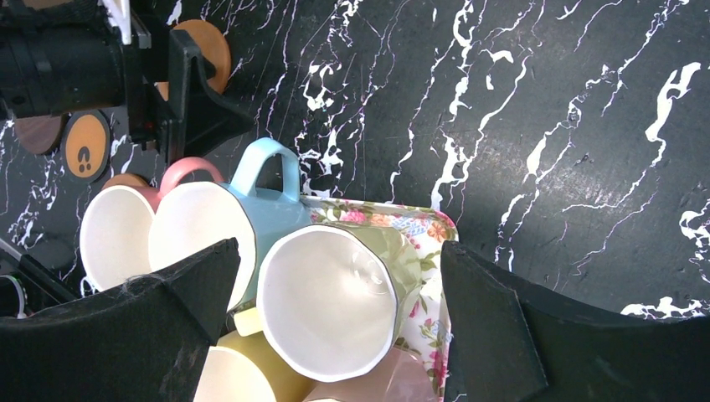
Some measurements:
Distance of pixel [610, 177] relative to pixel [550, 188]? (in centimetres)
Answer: 3.7cm
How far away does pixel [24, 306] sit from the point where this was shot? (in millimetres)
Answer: 448mm
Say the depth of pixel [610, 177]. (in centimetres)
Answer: 24.3cm
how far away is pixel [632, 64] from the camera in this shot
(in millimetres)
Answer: 236mm
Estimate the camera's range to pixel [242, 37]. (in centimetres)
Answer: 34.2cm
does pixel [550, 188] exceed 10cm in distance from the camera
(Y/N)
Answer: Y
